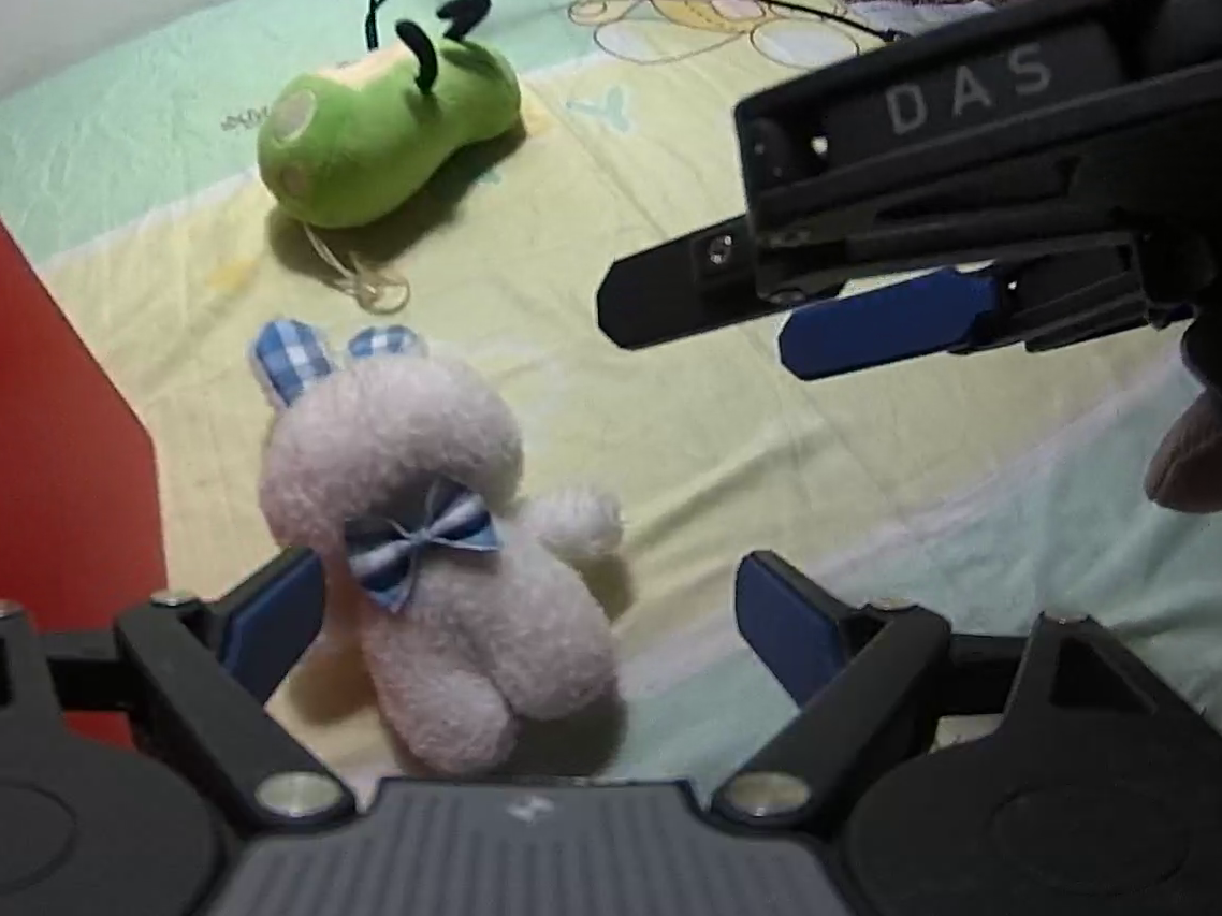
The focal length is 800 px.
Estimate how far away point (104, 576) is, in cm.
20.6
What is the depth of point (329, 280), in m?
0.34
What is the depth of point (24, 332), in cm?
20.0
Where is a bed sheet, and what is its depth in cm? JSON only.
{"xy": [974, 488], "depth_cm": 25.0}
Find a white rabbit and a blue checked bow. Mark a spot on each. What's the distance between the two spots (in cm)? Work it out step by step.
White rabbit: at (395, 454), depth ≈ 20.5 cm
Blue checked bow: at (383, 551), depth ≈ 20.5 cm
Offset in the image plane ≈ 2.6 cm
Depth offset = 20.5 - 20.5 = 0.0 cm
Distance = √(offset in the image plane² + depth offset²) = √(2.6² + 0.0²) = 2.6 cm
